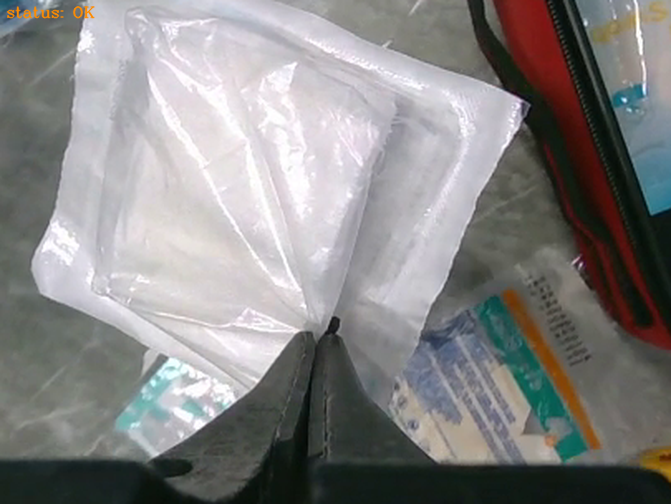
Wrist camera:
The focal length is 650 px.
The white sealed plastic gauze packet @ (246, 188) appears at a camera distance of 151 millimeters.
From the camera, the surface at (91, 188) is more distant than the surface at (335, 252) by 28 millimeters.
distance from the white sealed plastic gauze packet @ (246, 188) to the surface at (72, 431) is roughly 260 millimeters
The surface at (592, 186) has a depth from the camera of 237 millimeters.
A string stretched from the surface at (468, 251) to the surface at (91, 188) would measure 191 millimeters.
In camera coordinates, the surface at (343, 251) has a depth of 147 millimeters.
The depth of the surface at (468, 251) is 314 millimeters.
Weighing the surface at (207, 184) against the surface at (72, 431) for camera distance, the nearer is the surface at (207, 184).
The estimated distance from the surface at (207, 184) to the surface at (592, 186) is 149 millimeters.
